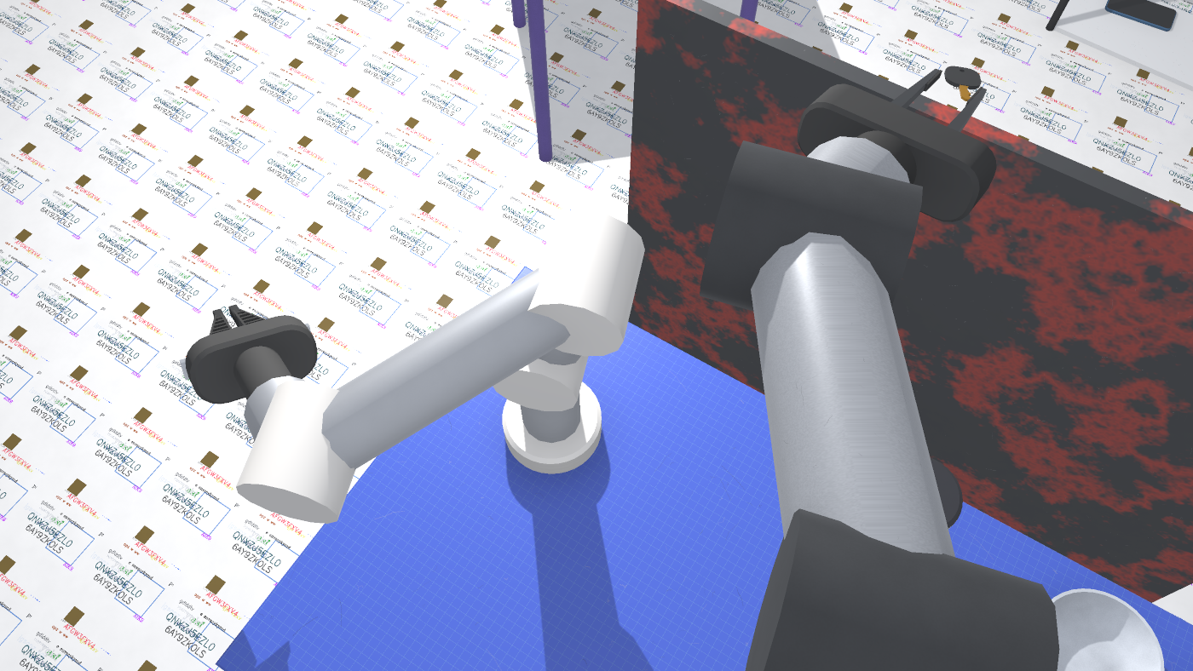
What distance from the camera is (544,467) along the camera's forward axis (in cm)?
96.5

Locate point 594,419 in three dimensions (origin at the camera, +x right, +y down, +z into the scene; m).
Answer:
(-0.002, 0.083, 0.975)

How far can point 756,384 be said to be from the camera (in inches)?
62.12

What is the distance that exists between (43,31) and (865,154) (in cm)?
216.0

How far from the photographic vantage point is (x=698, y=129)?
1162mm

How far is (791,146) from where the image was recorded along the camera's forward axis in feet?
3.596

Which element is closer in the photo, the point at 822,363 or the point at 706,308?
the point at 822,363

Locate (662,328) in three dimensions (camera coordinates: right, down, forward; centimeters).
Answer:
(10.8, -1.2, 160.5)

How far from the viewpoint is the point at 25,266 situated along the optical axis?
6.150ft

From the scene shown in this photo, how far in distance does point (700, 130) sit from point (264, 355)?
1.925 ft

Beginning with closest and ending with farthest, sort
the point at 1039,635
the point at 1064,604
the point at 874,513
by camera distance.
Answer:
the point at 1039,635
the point at 874,513
the point at 1064,604

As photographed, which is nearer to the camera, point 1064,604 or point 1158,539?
point 1064,604

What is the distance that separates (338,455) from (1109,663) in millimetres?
711

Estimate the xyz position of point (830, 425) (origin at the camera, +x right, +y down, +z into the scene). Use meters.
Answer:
(0.114, 0.044, 0.479)

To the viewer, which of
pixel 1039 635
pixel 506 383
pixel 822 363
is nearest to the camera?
pixel 1039 635

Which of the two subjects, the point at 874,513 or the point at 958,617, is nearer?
the point at 958,617

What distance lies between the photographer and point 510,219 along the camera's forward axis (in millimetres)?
1927

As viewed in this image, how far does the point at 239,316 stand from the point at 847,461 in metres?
0.633

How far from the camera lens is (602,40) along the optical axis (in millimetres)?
2155

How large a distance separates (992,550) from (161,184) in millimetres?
1695

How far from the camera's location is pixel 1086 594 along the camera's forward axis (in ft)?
2.962

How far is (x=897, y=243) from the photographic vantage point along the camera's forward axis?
1.814ft

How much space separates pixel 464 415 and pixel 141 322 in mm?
1073
